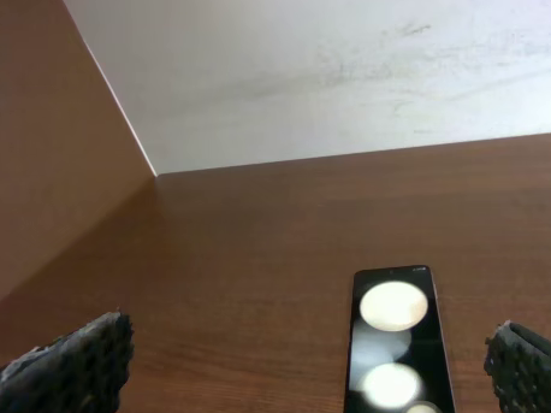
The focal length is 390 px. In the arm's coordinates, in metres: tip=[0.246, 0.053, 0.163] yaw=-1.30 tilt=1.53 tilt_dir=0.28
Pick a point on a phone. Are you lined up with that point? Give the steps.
Phone: at (398, 382)
Going straight down, the gripper lands: below the picture
Offset right in the picture ~ 0.016 m
Offset up in the picture ~ 0.106 m
Picture right, in the arm's axes = (cos(yaw), sin(yaw)) = (cos(-1.30), sin(-1.30)) = (0.267, -0.964)
Picture up, in the arm's axes = (-sin(yaw), cos(yaw)) = (0.964, 0.267)
Move = offset right * picture right + offset up * picture up = 0.016 * (0.267, -0.964) + 0.106 * (0.964, 0.267) = (0.106, 0.013) m
Goal = tip + move = (0.246, 0.053) + (0.106, 0.013) = (0.352, 0.066) m
Distance to move = sqrt(0.106**2 + 0.013**2) = 0.107 m
Lined up (within 0.02 m)? 0.107 >= 0.02, so no
